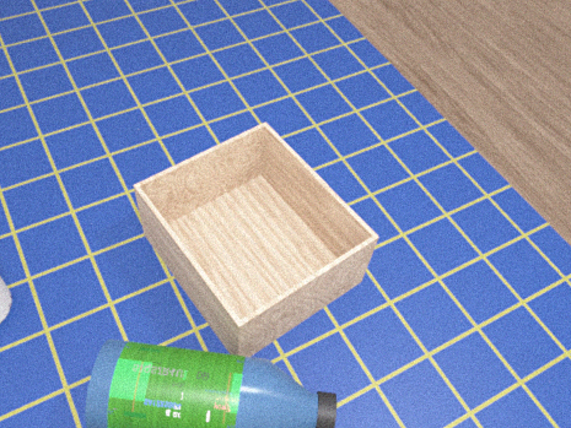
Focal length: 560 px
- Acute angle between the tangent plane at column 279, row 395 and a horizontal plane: 31°
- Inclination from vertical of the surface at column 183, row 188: 0°
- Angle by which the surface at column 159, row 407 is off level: 35°
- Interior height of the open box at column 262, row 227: 71 millimetres
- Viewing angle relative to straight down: 37°
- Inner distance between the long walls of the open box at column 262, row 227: 130 millimetres
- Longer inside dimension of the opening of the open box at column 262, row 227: 149 millimetres
